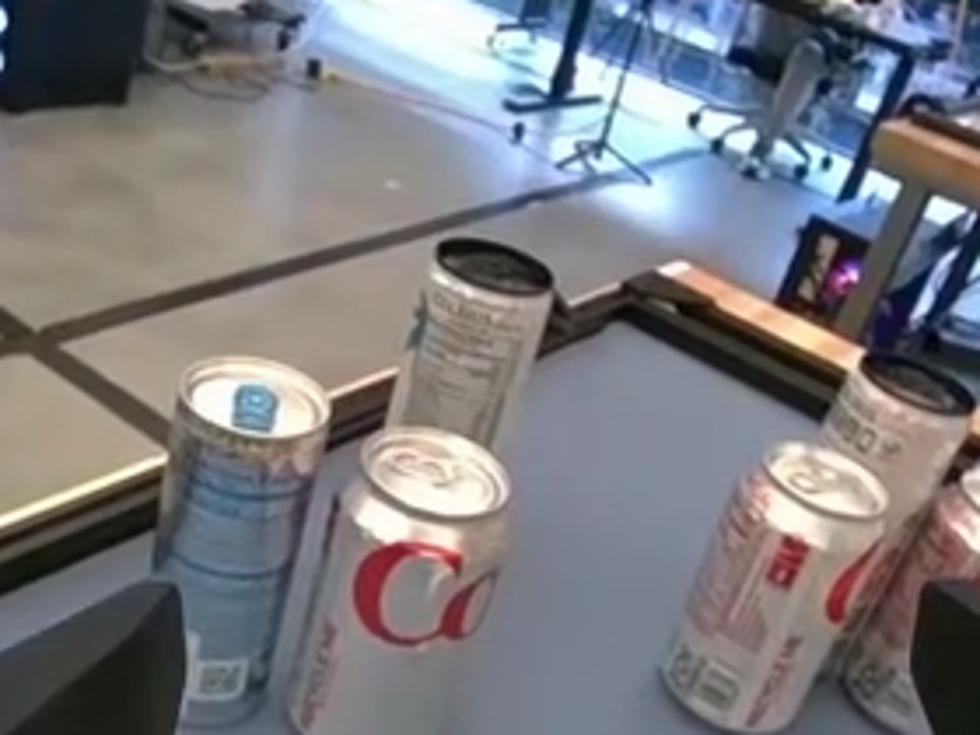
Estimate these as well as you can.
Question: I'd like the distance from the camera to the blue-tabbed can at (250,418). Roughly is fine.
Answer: Maybe 39 cm.

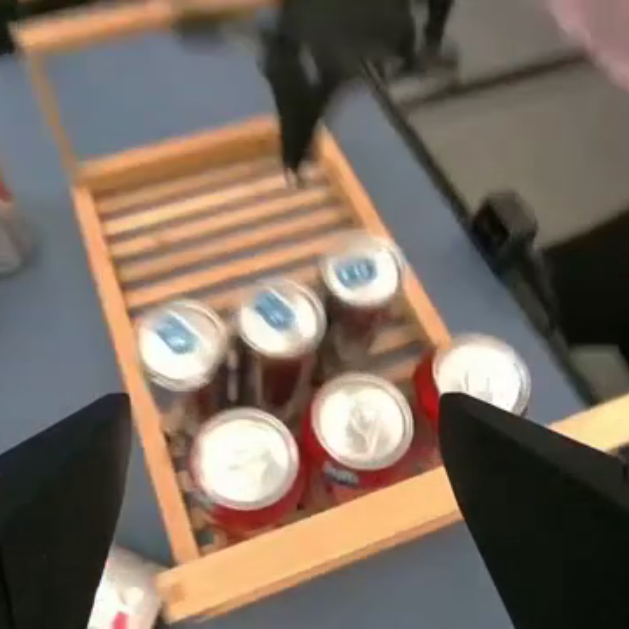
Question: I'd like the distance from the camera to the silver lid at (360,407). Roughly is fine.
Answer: Maybe 31 cm.

